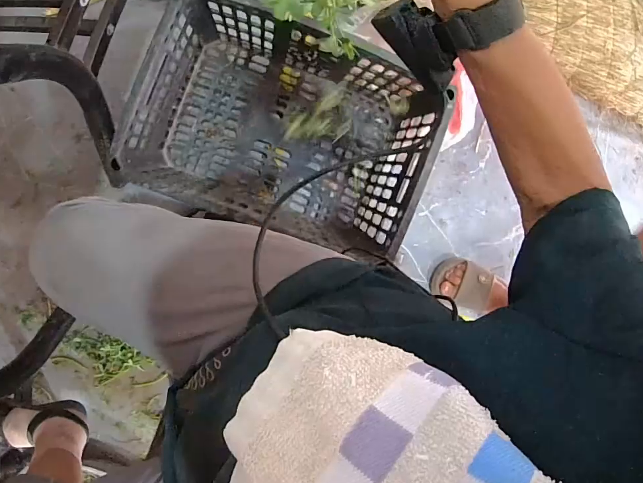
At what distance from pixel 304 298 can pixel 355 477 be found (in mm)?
207

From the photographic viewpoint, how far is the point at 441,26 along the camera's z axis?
230mm

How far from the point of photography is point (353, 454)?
0.478 feet

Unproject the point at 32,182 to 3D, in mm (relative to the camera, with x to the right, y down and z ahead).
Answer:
(-722, -163, 836)

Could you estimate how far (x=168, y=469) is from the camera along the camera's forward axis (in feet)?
1.02

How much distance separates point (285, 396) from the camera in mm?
181

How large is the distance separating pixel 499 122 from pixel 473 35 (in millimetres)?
66

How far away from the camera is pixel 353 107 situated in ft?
2.92

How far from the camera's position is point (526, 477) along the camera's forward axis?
107 millimetres

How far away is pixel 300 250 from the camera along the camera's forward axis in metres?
0.41

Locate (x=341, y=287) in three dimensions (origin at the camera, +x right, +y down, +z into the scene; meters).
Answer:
(0.018, 0.040, 0.354)

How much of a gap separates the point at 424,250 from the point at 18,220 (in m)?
1.05

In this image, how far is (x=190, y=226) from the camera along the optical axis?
380 millimetres

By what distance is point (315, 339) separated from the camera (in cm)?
19.3

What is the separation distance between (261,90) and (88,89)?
1.299 feet

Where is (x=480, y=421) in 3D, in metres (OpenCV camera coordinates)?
(0.060, 0.063, 0.130)
